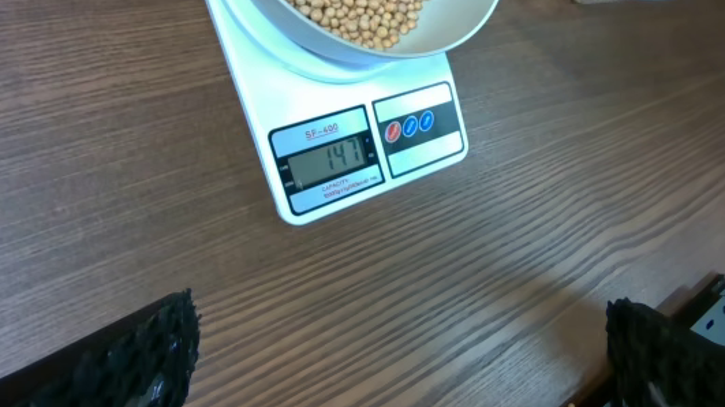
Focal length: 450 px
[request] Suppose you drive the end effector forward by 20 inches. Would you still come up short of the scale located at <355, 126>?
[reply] no
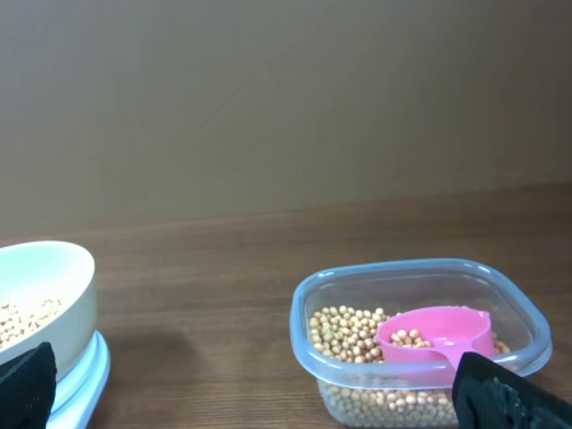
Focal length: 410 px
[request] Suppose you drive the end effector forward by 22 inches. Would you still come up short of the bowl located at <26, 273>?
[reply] no
